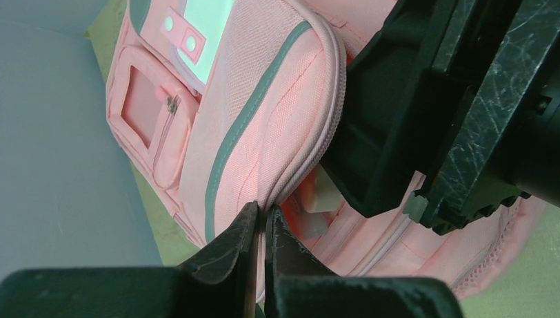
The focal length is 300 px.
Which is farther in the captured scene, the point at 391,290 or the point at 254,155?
the point at 254,155

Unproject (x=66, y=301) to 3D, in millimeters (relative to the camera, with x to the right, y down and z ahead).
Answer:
(-22, 15, 31)

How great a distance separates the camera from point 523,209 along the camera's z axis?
0.610 ft

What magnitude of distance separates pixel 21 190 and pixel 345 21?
51.1cm

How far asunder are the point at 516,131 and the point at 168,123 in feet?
0.906

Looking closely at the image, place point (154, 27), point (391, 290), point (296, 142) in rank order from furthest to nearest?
point (154, 27)
point (296, 142)
point (391, 290)

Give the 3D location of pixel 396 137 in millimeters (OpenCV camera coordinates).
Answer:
(38, -7, 96)

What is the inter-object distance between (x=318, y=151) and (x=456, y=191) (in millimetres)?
58

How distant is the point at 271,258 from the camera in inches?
3.27

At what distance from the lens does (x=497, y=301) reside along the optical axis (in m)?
0.262

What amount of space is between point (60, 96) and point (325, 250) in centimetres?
55.4

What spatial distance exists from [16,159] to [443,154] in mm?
571

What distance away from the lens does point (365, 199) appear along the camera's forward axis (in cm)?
11.1

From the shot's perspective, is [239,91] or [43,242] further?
[43,242]

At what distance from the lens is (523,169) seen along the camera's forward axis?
87mm

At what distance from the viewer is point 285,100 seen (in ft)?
0.490

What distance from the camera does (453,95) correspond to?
0.098 m

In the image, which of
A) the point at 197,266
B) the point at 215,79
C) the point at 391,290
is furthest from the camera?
the point at 215,79

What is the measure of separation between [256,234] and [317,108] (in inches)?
2.41

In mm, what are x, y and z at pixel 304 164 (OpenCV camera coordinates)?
(11, 3, 134)

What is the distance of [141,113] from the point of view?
1.122 ft

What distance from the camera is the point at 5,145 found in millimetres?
442

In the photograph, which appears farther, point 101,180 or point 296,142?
point 101,180
